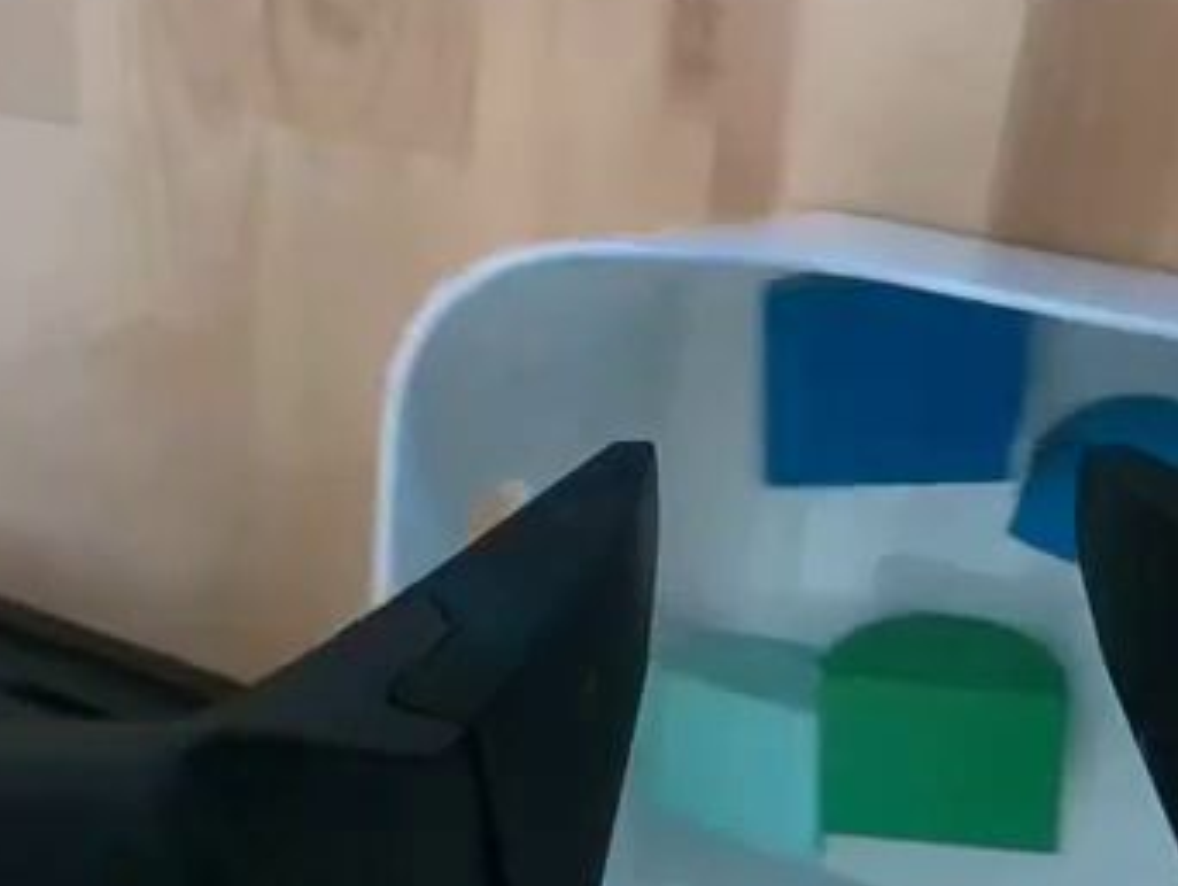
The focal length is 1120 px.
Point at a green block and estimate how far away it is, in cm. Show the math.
Pixel: (938, 684)
Opposite edges: (822, 717), (1065, 741)
Span in the image = sqrt((1065 - 822)^2 + (741 - 717)^2) = 244 px
True span ≈ 3.9 cm
Depth = focal length * true span / span in the image = 1120 * 3.9 / 244 = 17.9 cm
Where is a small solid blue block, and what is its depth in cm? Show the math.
Pixel: (893, 394)
Opposite edges: (766, 380), (1024, 380)
Span in the image = 1024 - 766 = 258 px
True span ≈ 3.9 cm
Depth = focal length * true span / span in the image = 1120 * 3.9 / 258 = 16.9 cm
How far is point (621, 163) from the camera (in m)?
0.197
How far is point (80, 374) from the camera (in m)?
0.247
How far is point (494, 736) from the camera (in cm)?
6.2
